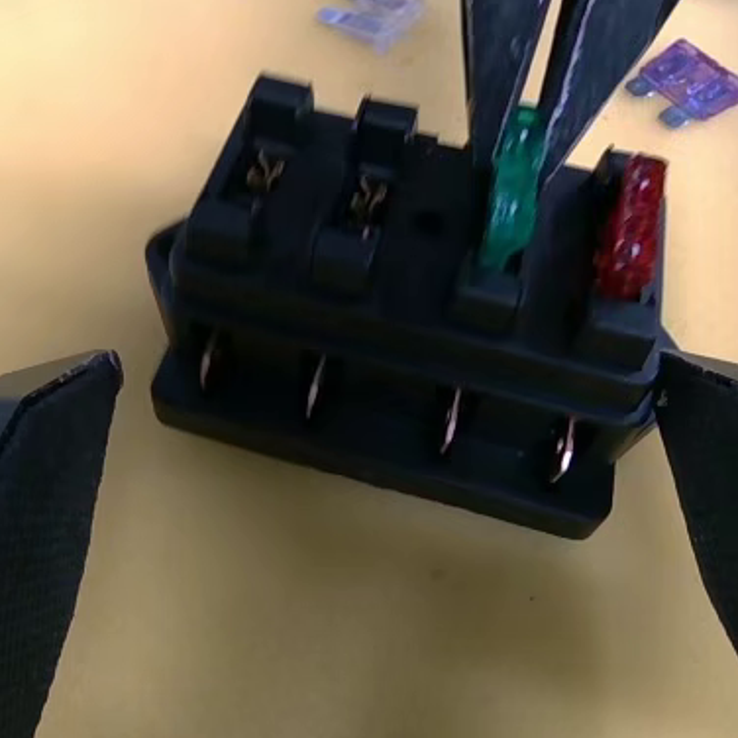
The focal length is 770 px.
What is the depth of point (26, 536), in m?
0.073
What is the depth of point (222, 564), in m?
0.105
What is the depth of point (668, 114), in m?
0.161
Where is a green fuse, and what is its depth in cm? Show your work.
Location: (513, 201)
Edges: (501, 271), (527, 102)
Apparent span = sqrt((527 - 501)^2 + (271 - 102)^2) = 171 px
Real span ≈ 2.2 cm
Depth = focal length * real span / apparent span = 770 * 2.2 / 171 = 9.9 cm
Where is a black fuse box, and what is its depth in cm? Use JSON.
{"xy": [397, 348], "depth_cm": 9.8}
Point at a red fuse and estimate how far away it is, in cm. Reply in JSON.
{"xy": [629, 232], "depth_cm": 9.2}
